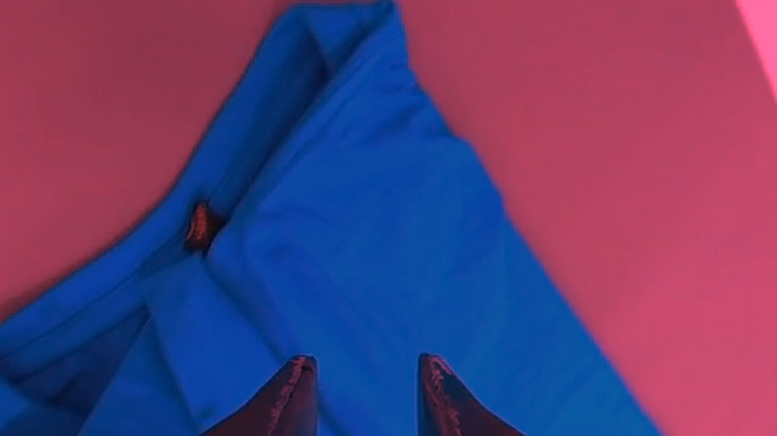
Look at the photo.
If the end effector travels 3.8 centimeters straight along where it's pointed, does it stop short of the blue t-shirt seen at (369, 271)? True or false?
True.
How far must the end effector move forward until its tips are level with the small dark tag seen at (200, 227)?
7.8 centimeters.
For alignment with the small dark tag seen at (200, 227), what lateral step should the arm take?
Left: 5.7 centimeters.
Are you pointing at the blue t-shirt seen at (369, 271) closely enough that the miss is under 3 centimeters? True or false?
False.
